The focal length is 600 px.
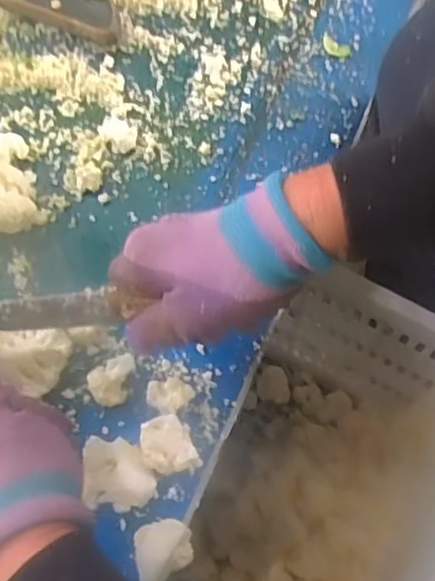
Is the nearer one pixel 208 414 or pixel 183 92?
pixel 208 414

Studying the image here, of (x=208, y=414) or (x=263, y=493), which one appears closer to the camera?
(x=208, y=414)

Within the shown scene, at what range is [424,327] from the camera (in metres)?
0.50

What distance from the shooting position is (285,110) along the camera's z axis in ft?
1.52

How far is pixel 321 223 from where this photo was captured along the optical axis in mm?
276

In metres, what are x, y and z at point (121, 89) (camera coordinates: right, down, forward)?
(-0.068, -0.144, 0.475)

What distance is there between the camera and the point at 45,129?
1.543ft

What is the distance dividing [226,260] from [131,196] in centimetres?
17.8

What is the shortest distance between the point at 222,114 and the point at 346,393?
0.38 meters

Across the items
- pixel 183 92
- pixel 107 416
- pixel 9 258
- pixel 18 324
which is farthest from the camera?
pixel 183 92

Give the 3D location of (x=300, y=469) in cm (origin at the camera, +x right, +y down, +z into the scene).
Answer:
(9.4, 20.1, 65.2)

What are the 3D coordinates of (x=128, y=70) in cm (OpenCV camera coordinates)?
(-6.4, -16.1, 48.4)

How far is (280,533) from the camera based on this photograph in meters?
0.61

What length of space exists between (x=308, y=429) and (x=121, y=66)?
1.399 feet

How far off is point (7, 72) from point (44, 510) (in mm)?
340

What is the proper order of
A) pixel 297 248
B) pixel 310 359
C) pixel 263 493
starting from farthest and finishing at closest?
pixel 310 359 → pixel 263 493 → pixel 297 248

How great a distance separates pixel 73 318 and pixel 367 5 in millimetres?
341

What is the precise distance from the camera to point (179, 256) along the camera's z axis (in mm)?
296

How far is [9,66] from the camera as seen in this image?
0.49 m

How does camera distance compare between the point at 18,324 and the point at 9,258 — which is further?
the point at 9,258

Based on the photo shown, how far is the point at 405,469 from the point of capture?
2.087 feet

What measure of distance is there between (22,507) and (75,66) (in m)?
0.34

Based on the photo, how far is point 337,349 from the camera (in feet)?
2.10
